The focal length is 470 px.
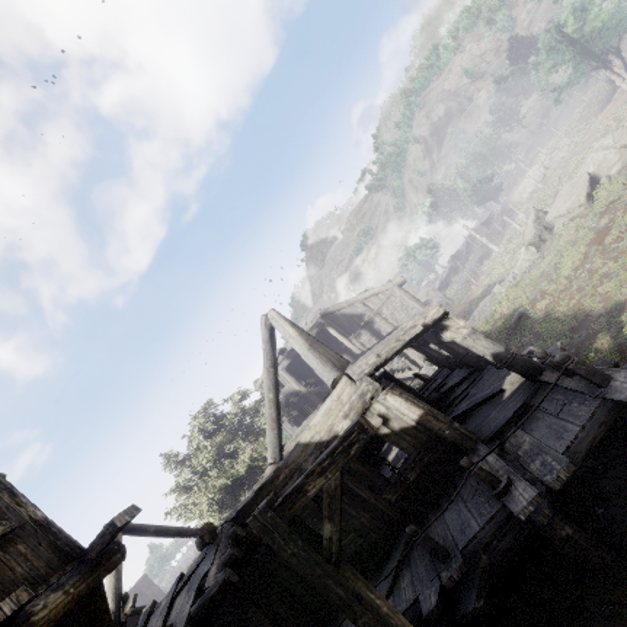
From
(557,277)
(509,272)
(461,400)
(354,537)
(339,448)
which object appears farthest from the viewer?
(509,272)

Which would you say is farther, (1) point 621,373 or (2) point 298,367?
(2) point 298,367

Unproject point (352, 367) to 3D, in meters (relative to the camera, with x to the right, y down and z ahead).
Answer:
(0.83, 1.24, 10.40)

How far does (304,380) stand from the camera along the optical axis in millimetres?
34942

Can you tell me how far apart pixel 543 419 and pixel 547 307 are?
35.6 ft

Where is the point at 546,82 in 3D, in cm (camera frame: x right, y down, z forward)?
(2312, -2294, 5237)

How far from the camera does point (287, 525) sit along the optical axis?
422 cm

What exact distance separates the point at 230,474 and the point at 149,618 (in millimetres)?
15866

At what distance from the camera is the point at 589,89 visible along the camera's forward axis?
75.8 meters

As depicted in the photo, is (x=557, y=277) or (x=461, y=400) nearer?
(x=461, y=400)

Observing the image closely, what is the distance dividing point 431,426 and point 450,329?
2125 millimetres

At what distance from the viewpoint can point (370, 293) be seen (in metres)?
34.4

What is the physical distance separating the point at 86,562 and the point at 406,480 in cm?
342

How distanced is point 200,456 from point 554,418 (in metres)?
24.1

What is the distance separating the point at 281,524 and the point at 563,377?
268 inches

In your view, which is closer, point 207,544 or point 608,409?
point 608,409

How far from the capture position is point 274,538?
4.24m

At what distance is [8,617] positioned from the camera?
3.16 metres

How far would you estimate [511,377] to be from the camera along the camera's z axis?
1154 centimetres

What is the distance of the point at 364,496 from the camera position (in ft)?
32.8

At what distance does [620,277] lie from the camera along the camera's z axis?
48.6ft

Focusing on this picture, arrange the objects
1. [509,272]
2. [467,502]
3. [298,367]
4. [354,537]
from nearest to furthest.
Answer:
[467,502]
[354,537]
[298,367]
[509,272]

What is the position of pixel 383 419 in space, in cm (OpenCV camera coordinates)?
(148, 235, 1013)
